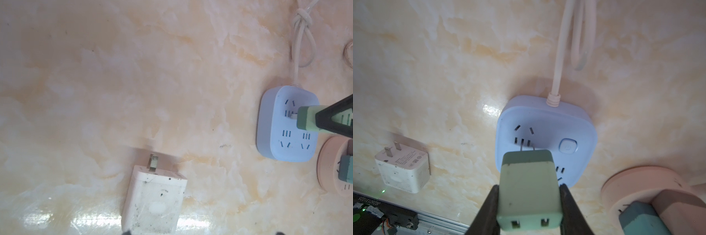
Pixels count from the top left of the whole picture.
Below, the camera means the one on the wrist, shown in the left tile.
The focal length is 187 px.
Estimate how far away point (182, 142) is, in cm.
22.3
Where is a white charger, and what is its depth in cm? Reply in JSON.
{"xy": [155, 198], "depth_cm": 18.3}
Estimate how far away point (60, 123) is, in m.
0.171
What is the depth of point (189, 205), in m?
0.234
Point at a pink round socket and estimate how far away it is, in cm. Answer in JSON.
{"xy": [328, 157], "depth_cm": 32.5}
